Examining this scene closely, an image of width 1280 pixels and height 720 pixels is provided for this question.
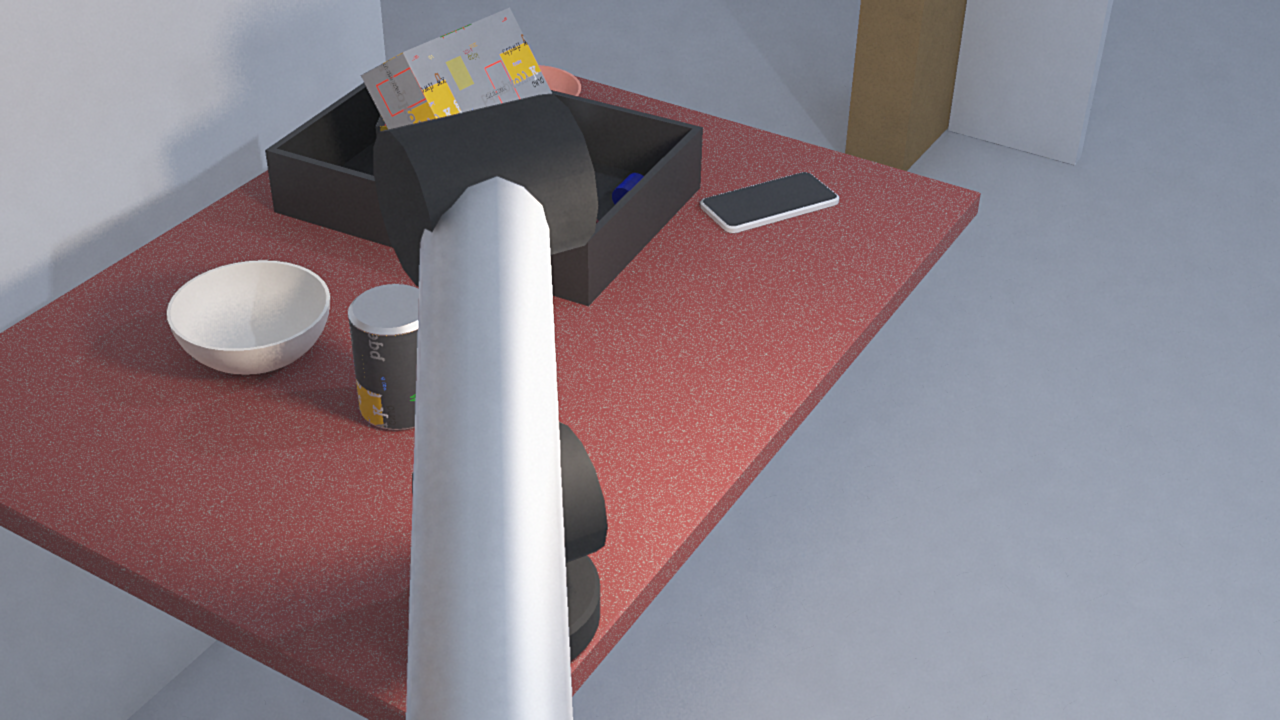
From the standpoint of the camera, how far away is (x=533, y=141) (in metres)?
0.934

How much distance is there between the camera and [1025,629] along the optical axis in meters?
2.222

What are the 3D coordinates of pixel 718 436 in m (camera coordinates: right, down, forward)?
(0.069, 0.067, 1.355)

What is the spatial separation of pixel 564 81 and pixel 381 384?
0.667m

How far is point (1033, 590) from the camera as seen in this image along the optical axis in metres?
2.286

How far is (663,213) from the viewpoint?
162.3 cm

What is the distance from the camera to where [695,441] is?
134.9cm

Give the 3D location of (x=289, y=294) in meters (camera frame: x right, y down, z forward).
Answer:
(-0.334, -0.062, 1.477)

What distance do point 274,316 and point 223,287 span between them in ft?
0.179

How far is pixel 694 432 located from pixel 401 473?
257 millimetres

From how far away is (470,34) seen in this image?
1613mm

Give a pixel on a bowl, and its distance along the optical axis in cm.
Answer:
(250, 315), 147.6 cm

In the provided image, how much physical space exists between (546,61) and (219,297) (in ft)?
7.631

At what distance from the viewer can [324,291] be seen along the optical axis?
4.719 ft

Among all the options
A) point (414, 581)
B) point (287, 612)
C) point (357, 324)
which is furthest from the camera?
point (357, 324)

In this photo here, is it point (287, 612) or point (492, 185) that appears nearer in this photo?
point (492, 185)

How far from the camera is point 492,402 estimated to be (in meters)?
0.803

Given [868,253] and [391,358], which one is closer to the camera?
[391,358]
